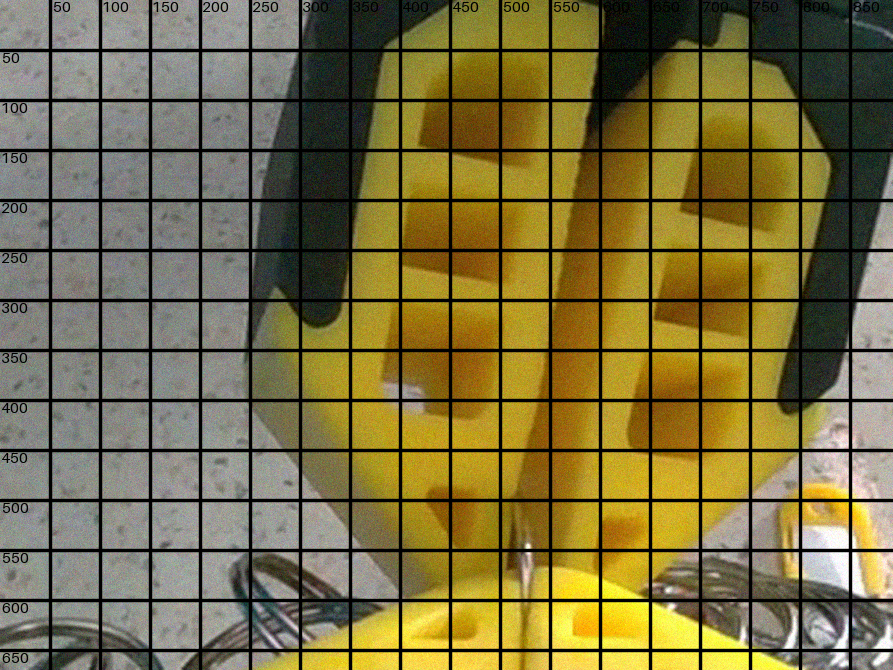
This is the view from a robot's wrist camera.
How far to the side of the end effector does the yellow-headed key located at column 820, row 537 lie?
7.2 cm right.

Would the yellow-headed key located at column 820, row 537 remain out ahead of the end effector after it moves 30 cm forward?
No.

